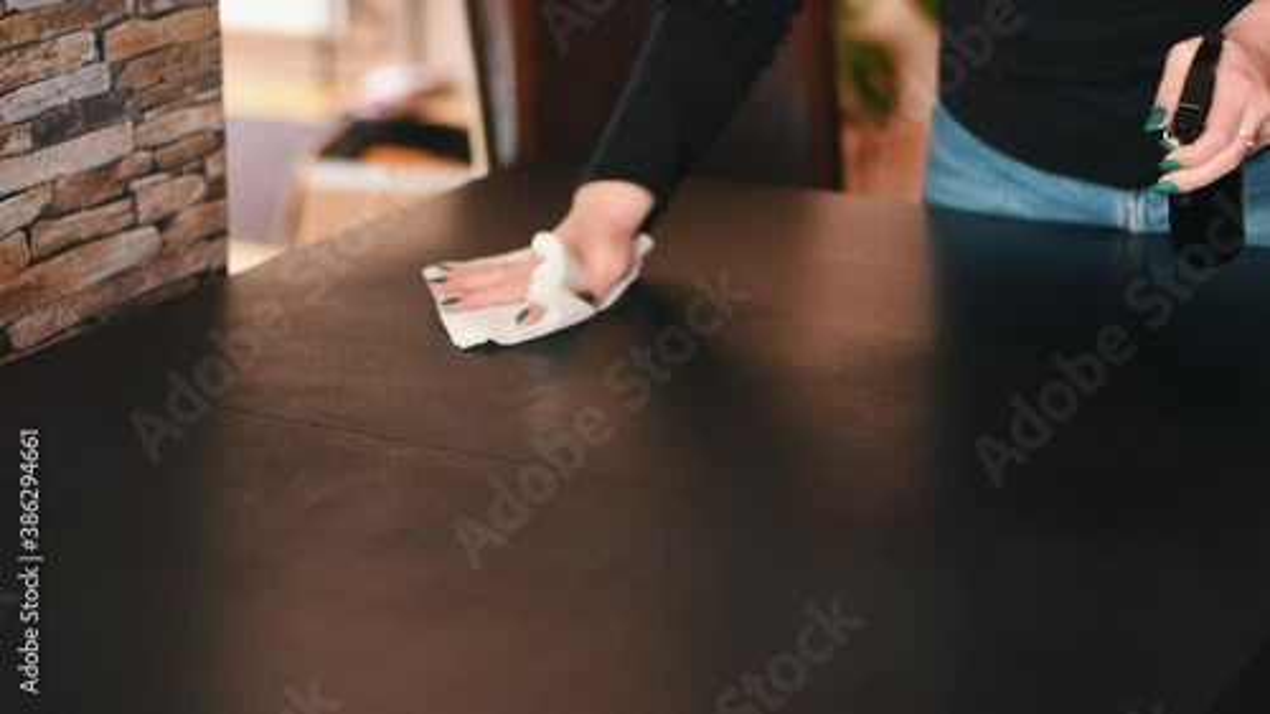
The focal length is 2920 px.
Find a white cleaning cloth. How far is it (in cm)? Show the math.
Position in the image: (542, 293)
Endpoints: (443, 323), (651, 250)
Size in pixels = sqrt((651 - 443)^2 + (323 - 250)^2) = 220 px
True size ≈ 17.0 cm
Depth = focal length * true size / size in pixels = 2920 * 17.0 / 220 = 225.6 cm
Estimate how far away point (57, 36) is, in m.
2.094
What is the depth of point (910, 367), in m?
2.182
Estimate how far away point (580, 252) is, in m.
2.345
